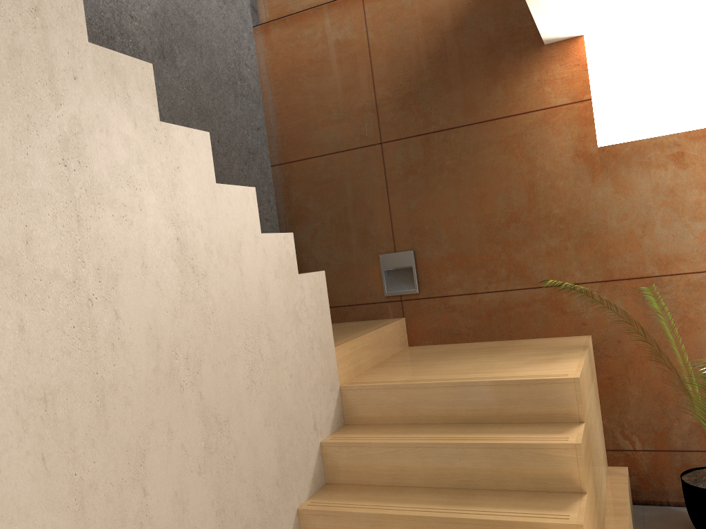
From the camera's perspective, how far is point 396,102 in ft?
12.1

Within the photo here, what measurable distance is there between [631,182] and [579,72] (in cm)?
65

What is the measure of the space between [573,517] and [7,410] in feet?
5.59

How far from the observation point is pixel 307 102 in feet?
12.9

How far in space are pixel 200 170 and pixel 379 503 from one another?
140cm

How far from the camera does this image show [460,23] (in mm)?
3498

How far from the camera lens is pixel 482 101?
3.48 meters

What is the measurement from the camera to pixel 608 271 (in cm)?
326

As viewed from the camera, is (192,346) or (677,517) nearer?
(192,346)

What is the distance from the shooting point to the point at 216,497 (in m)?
1.95

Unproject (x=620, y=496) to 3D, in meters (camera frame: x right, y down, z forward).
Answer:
(1.28, 1.11, 2.94)

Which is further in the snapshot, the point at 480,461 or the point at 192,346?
the point at 480,461

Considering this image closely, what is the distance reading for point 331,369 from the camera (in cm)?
278

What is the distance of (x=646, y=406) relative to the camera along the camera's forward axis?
3228mm

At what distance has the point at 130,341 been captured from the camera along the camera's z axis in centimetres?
169

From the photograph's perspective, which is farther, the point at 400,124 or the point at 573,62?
the point at 400,124

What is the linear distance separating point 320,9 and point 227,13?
58cm

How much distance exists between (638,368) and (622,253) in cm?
61

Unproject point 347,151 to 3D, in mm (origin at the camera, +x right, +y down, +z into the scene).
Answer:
(-32, -706, 3830)

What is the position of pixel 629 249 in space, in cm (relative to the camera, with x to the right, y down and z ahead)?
(146, -8, 321)

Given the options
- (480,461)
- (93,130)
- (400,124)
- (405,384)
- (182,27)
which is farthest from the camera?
(400,124)

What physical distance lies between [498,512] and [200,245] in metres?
1.37

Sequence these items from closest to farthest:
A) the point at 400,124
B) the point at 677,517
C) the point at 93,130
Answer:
the point at 93,130 < the point at 677,517 < the point at 400,124
